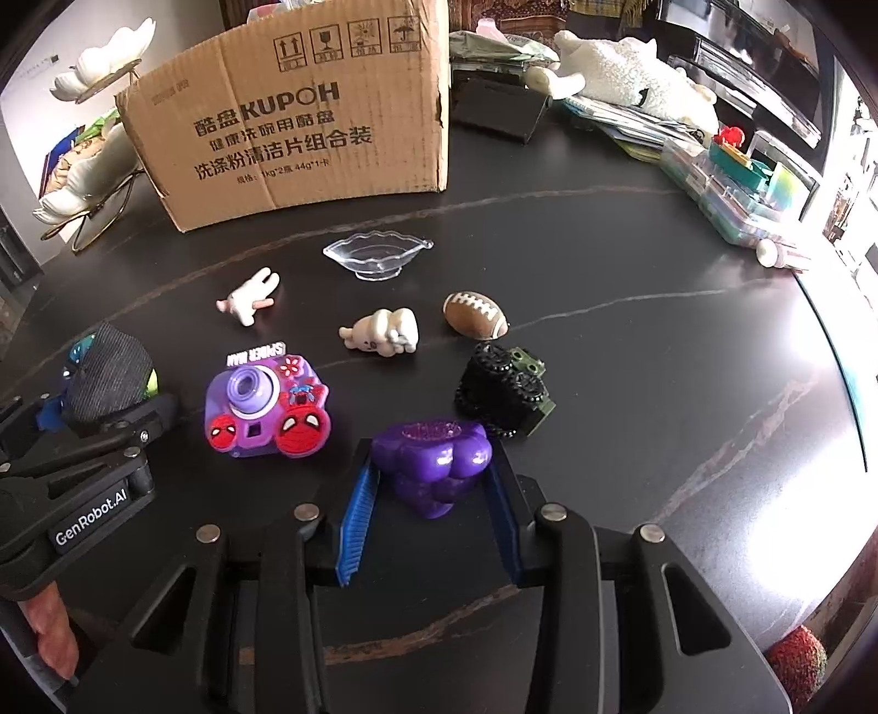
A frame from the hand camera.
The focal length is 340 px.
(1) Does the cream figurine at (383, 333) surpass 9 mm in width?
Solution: Yes.
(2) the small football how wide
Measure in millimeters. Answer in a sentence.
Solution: The real-world width of the small football is close to 21 mm.
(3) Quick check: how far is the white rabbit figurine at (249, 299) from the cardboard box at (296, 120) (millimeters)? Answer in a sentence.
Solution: The actual distance between the white rabbit figurine at (249, 299) and the cardboard box is close to 119 mm.
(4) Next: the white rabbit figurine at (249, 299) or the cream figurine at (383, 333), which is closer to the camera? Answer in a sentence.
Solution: Of the white rabbit figurine at (249, 299) and the cream figurine at (383, 333), the lower depth value goes to the cream figurine.
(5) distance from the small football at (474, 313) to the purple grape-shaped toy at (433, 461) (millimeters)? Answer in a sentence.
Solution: Measured point to point, the small football and the purple grape-shaped toy are 76 mm apart.
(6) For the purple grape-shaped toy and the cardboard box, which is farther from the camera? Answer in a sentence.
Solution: Between the purple grape-shaped toy and the cardboard box, the greater distance from the camera belongs to the cardboard box.
